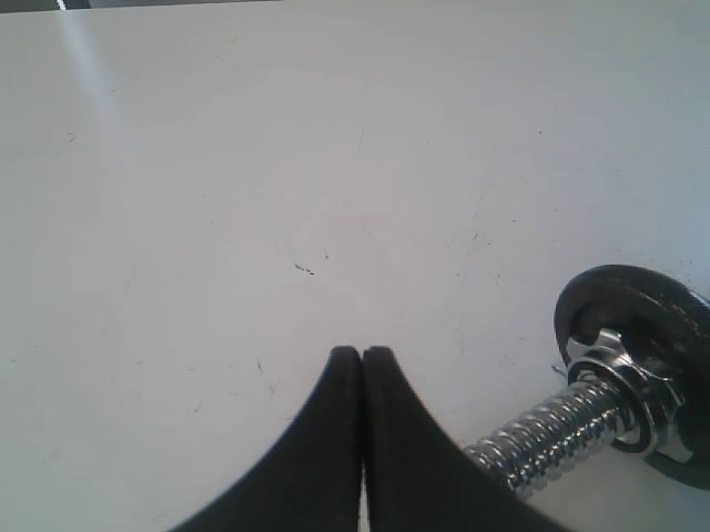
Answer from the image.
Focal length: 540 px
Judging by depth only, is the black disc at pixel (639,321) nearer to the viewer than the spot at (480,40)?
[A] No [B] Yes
[B]
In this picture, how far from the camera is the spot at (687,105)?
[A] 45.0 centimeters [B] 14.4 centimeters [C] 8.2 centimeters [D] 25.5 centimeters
[A]
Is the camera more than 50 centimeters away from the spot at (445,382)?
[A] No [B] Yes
[A]
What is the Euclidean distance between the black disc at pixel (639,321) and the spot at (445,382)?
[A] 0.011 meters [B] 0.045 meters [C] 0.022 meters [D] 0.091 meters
[D]
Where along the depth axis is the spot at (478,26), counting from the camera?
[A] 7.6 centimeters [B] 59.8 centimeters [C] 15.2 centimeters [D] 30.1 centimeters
[B]
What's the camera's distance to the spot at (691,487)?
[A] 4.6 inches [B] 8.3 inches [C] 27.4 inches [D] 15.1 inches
[B]
